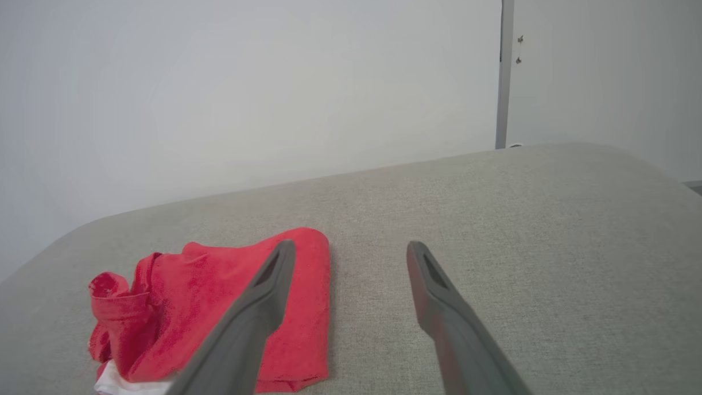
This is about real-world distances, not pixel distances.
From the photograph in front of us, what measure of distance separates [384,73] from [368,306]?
46.2 cm

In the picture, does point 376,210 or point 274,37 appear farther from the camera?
point 274,37

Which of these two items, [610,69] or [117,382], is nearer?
[117,382]

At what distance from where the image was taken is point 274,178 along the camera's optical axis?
2.239 feet

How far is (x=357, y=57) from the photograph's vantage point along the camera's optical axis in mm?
541

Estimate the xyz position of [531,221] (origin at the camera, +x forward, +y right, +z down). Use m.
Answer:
(0.278, 0.177, 0.024)

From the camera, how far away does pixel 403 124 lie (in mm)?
602

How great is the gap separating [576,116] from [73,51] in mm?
1055

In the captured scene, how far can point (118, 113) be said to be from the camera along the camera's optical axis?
2.020ft

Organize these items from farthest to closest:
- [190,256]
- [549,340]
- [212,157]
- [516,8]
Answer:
[212,157] > [516,8] > [190,256] > [549,340]

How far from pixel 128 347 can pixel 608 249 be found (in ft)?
1.28

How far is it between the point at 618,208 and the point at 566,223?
5.7 centimetres

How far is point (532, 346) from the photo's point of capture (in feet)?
0.61

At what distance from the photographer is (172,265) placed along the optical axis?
25.1 cm

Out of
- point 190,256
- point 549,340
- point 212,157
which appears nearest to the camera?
point 549,340

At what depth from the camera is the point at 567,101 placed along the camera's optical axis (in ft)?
1.86

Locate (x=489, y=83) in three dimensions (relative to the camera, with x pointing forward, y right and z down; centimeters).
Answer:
(55.0, 26.9, -22.2)

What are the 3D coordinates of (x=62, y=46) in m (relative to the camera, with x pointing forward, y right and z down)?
(0.544, -0.601, -0.315)

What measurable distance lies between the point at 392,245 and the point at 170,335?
203 millimetres

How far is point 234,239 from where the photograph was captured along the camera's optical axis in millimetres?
356

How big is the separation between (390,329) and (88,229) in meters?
0.68

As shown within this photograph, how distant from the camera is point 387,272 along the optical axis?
0.26m

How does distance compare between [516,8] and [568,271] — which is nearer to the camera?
[568,271]
